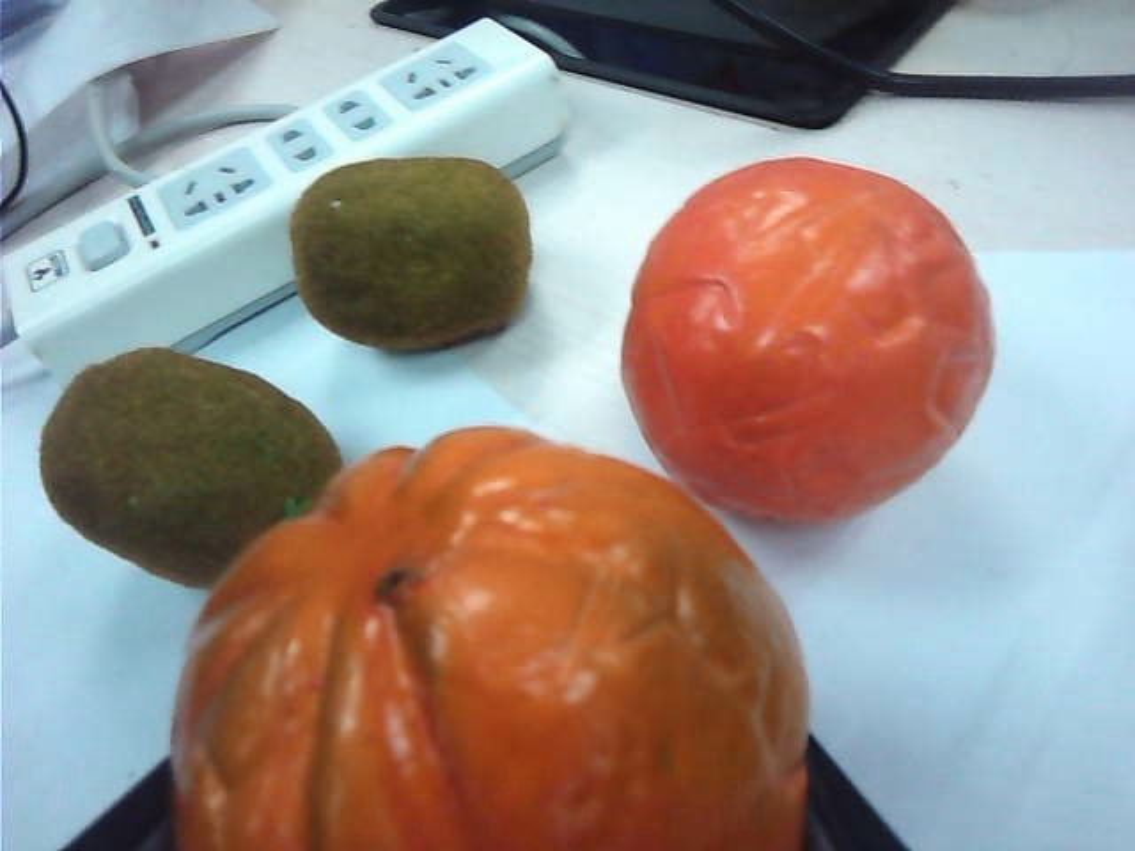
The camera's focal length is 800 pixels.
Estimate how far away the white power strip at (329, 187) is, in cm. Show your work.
Physical span ≈ 19.3 cm
Endpoints: (23, 339), (555, 76)
Span in the image = √((555 − 23)² + (339 − 76)²) = 593 px
Distance = focal length × physical span / span in the image = 800 × 19.3 / 593 = 26.0 cm
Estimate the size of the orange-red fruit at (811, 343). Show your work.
Physical span ≈ 6.9 cm
Endpoints: (634, 303), (985, 383)
Span in the image = √((985 − 634)² + (383 − 303)²) = 360 px
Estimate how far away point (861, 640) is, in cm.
17.0
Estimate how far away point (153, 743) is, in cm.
18.8
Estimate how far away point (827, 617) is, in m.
0.17
